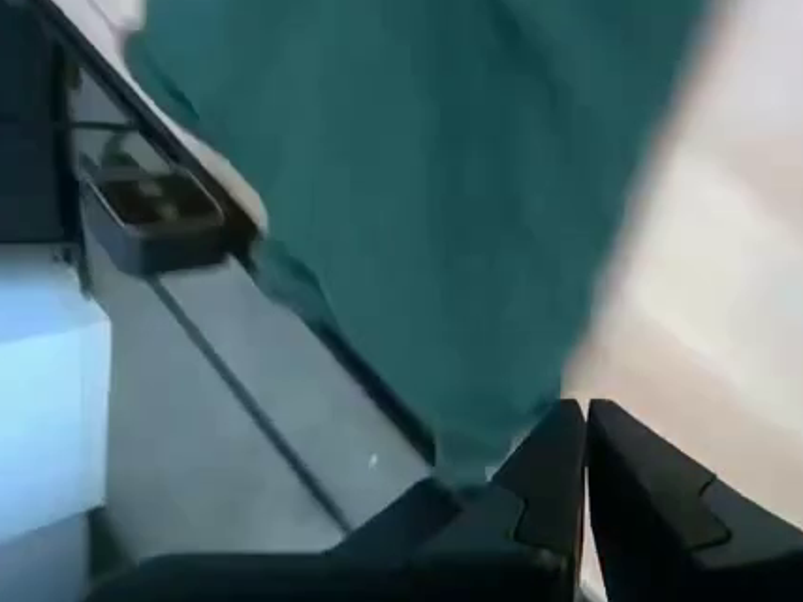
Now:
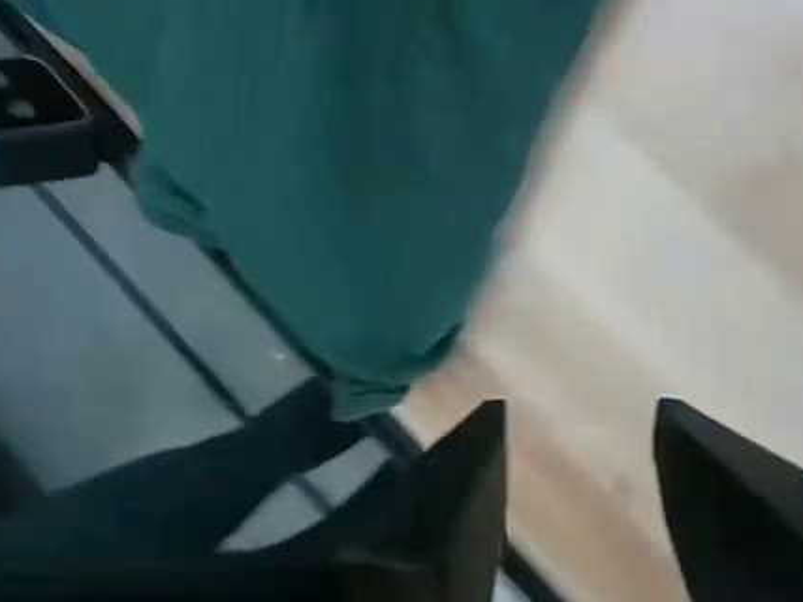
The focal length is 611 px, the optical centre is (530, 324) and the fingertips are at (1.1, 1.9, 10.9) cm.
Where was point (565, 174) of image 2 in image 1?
[664, 218]
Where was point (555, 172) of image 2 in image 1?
[653, 217]
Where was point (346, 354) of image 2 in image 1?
[446, 416]
